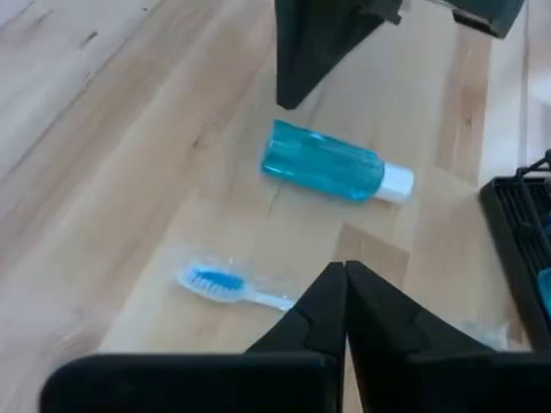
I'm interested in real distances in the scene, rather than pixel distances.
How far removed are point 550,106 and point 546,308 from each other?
0.219m

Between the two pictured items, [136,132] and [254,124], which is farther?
[254,124]

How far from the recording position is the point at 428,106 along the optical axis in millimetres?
283

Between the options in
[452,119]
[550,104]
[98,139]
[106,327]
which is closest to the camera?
[106,327]

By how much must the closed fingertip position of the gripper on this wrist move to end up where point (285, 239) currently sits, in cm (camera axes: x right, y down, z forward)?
(-1.6, -0.2, 10.1)

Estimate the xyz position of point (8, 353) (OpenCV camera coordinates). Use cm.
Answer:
(-10.7, 6.0, 16.0)

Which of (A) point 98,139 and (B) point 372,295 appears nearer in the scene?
(B) point 372,295

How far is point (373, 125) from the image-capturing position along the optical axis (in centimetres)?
26.0

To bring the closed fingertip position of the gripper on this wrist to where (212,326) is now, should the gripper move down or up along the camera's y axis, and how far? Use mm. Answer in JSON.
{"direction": "down", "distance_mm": 37}

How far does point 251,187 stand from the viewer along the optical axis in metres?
0.216

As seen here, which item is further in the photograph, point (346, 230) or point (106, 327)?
point (346, 230)

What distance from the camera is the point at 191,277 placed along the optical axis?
6.79 inches

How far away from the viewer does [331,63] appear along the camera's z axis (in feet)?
0.693

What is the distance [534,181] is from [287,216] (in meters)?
0.180

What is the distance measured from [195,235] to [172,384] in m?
0.164

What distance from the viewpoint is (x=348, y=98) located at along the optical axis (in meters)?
0.265

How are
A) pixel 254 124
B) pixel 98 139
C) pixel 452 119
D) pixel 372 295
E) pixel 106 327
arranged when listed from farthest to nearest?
pixel 452 119 → pixel 254 124 → pixel 98 139 → pixel 106 327 → pixel 372 295

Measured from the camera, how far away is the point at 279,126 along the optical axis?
0.215 m

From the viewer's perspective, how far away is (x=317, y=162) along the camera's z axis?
8.33 inches

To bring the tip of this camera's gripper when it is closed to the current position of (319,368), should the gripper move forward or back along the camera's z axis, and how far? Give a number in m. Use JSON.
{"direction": "back", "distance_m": 0.074}

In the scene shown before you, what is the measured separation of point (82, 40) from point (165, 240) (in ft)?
0.437

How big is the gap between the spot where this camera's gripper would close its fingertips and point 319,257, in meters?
0.101

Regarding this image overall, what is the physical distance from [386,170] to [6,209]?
0.638 ft

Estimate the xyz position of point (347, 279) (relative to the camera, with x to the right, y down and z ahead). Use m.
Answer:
(0.018, 0.018, 0.090)

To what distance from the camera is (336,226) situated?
0.720ft

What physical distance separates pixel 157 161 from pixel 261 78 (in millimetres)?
92

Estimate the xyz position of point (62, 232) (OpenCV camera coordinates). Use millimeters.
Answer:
(-99, 12, 184)
